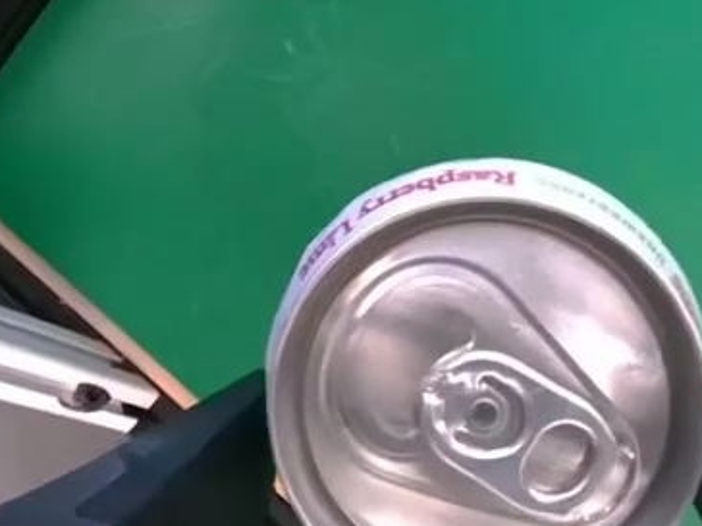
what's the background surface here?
It's a smooth, plain green surface.

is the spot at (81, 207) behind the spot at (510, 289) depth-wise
Yes.

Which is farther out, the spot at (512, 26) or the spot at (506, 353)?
The farther one is the spot at (512, 26).

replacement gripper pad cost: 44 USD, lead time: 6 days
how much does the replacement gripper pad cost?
The replacement gripper pad costs 44 USD.

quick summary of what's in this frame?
A close-up from above of an unopened-looking drink can with "Raspberry Lime" on its side, against a green surface with some metal and dark parts at lower left.

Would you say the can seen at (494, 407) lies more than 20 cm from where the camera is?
No.

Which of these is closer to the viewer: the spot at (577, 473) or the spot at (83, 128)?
That would be the spot at (577, 473).

